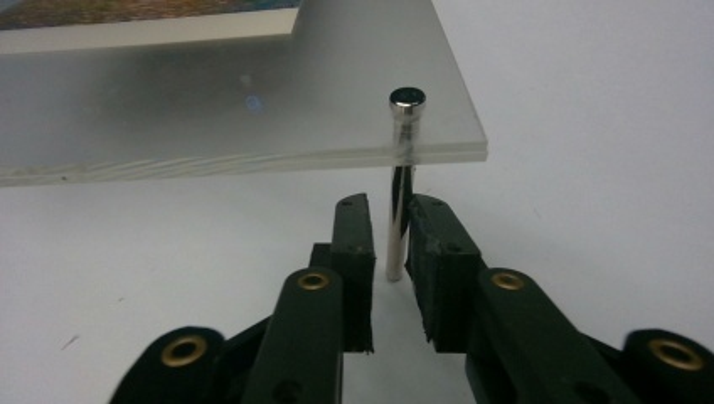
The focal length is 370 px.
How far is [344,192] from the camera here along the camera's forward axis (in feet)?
0.495

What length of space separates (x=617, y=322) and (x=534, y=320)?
8.1 centimetres

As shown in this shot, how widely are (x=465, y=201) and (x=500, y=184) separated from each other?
0.056 feet

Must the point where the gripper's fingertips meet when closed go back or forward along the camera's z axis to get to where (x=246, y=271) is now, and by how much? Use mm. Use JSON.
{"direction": "forward", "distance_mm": 22}

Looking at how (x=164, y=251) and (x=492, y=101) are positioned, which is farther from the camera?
(x=492, y=101)

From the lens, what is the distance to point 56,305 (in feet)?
0.435

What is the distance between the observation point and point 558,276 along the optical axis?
0.411ft

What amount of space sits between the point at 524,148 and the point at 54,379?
19.2 cm

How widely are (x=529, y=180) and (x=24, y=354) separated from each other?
19.4 cm

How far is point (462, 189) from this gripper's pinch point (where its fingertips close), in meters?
0.050

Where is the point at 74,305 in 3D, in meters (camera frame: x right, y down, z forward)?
(-0.102, 0.038, 0.132)

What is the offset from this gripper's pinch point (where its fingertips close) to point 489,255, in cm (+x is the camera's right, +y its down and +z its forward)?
(3.9, 1.3, 1.9)

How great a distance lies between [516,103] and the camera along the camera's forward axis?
6.75 inches

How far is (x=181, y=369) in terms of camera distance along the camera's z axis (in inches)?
2.10

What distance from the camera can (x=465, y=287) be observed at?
7.2 centimetres

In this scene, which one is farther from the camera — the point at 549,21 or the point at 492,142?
the point at 549,21

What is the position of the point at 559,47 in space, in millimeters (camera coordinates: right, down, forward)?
(107, -81, 191)

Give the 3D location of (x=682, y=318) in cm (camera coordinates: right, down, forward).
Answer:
(10.3, 3.7, 11.5)

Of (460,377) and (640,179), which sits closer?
(460,377)

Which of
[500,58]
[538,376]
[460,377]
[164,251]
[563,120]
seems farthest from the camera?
[500,58]

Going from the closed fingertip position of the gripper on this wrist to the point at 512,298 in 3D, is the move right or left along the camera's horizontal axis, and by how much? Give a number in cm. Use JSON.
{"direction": "right", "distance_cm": 1.9}

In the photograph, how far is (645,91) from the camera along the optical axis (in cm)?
17.0

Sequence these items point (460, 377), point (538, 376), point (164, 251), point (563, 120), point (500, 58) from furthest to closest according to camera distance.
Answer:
point (500, 58)
point (563, 120)
point (164, 251)
point (460, 377)
point (538, 376)

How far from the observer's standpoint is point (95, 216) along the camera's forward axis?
153mm

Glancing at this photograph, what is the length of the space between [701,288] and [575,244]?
0.039 metres

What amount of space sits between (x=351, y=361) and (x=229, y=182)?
0.090 meters

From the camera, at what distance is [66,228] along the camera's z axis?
151mm
